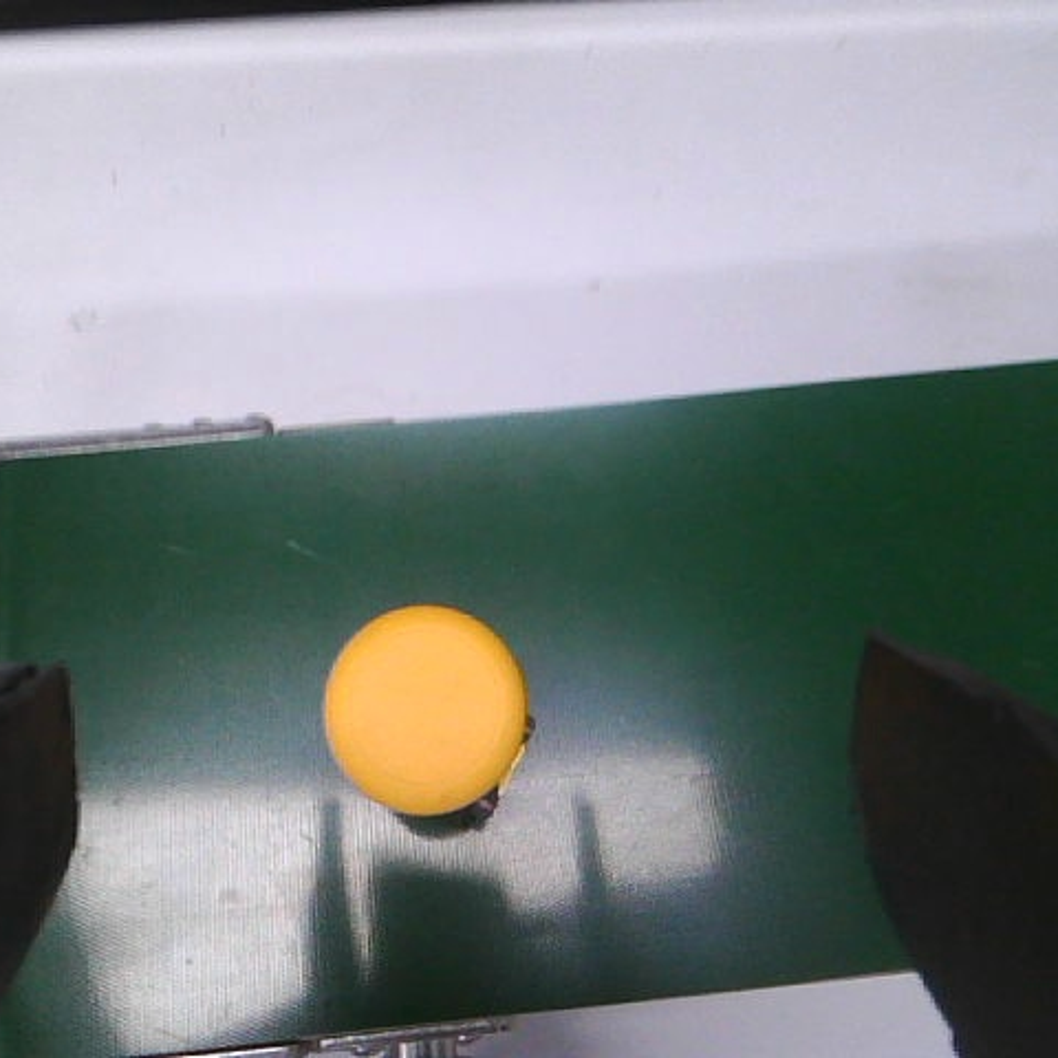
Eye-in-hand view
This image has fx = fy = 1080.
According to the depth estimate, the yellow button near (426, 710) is 18.6 centimeters from the camera.
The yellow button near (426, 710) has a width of 3.7 centimeters.
